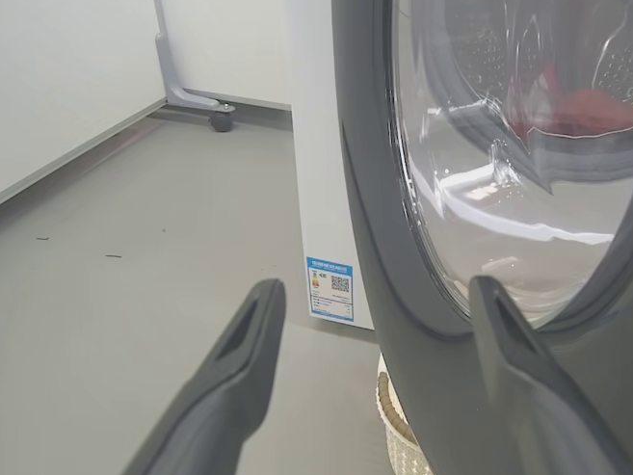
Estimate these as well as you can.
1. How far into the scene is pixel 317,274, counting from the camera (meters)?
About 0.61 m
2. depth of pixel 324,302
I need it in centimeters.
About 63 cm
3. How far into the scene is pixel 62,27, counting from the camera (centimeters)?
About 94 cm
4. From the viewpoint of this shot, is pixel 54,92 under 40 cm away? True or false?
False
